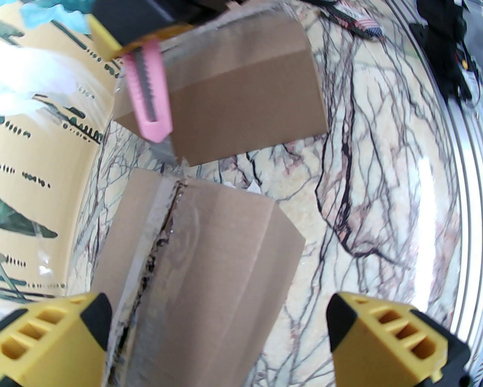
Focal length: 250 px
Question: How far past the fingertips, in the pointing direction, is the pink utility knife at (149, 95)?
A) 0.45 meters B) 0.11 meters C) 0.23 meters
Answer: B

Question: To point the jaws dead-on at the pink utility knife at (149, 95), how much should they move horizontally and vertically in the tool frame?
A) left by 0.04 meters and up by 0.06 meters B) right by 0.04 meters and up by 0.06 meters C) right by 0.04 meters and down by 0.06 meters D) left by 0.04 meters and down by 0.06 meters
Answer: A

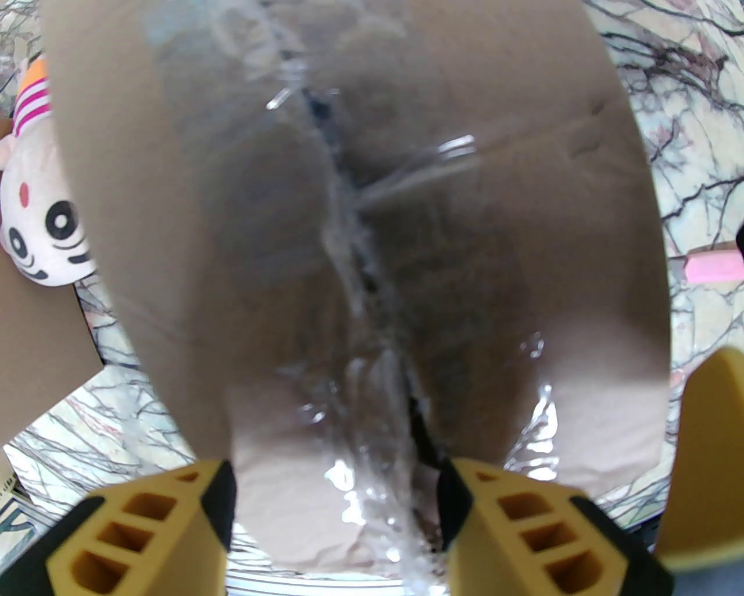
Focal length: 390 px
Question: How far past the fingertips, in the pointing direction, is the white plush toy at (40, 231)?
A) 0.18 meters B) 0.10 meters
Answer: B

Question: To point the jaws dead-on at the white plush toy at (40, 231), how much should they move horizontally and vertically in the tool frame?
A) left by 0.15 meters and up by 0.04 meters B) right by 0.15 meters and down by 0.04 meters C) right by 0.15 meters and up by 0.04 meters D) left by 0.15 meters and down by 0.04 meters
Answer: A

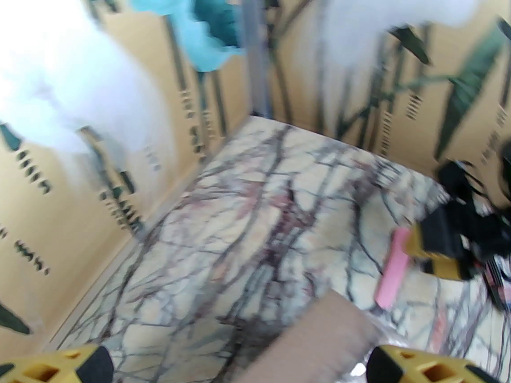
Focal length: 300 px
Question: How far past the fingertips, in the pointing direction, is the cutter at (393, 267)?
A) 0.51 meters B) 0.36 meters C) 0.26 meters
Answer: C

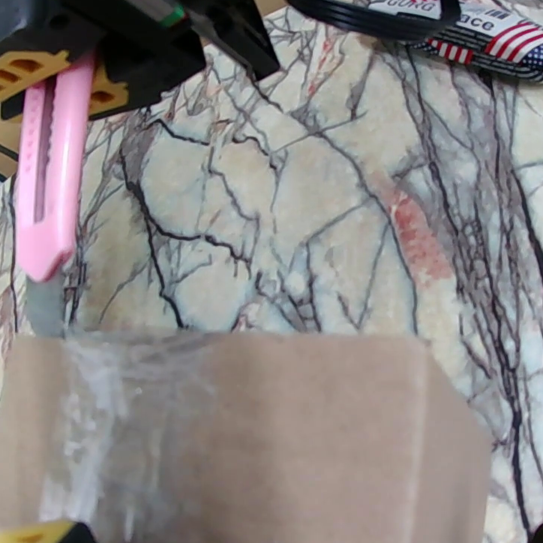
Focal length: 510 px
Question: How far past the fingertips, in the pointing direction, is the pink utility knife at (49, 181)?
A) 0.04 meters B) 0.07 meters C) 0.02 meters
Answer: B

